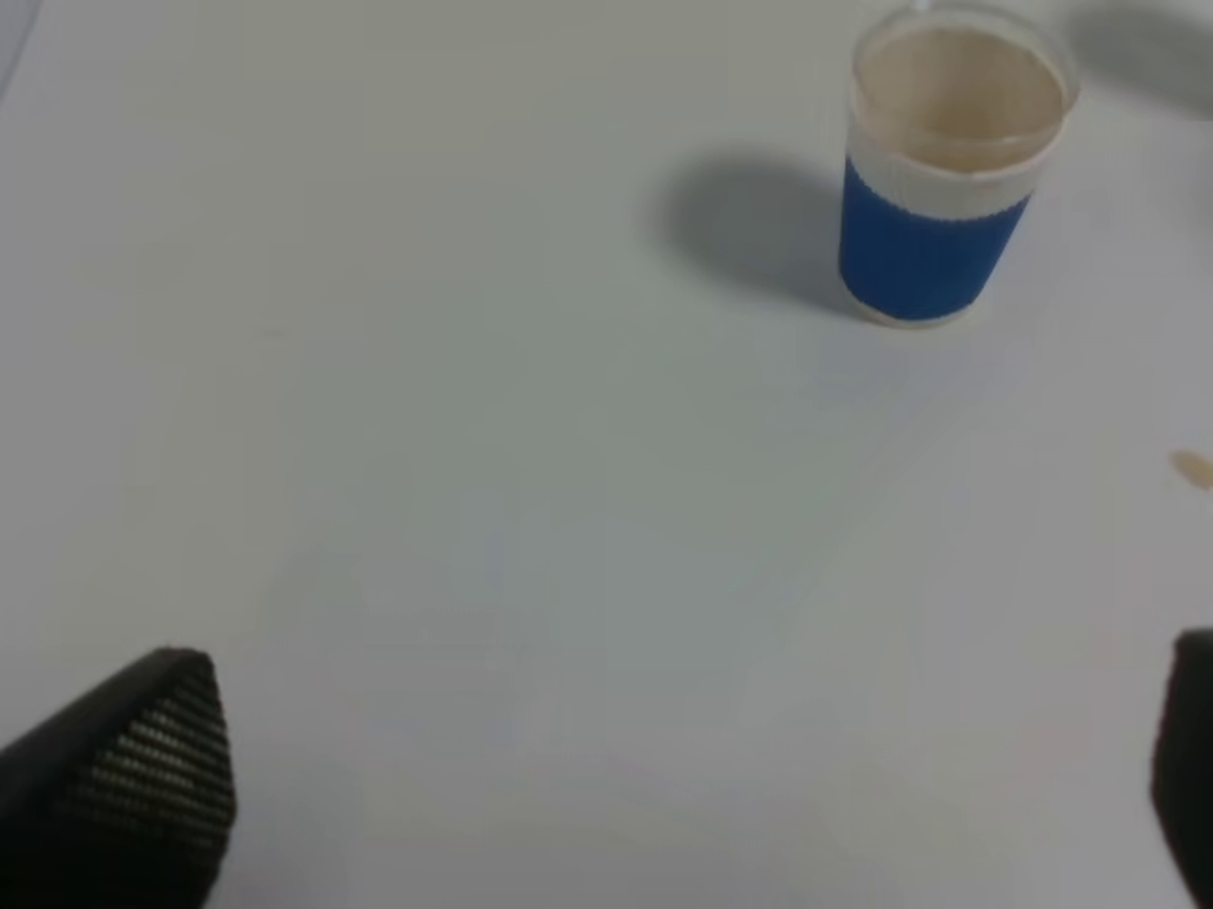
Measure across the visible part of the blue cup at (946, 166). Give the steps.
Real size: about 6.0 cm
Endpoints: (848, 159), (1039, 174)
Apparent size = sqrt((1039 - 848)^2 + (174 - 159)^2) = 192 px
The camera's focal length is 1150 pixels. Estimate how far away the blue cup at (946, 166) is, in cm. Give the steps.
Distance from the camera = focal length * real size / apparent size = 1150 * 6.0 / 192 = 35.9 cm
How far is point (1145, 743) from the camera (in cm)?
32.7
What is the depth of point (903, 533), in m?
0.375
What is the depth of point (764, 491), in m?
0.387
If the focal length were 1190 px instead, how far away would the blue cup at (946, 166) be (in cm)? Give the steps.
Distance from the camera = focal length * real size / apparent size = 1190 * 6.0 / 192 = 37.2 cm
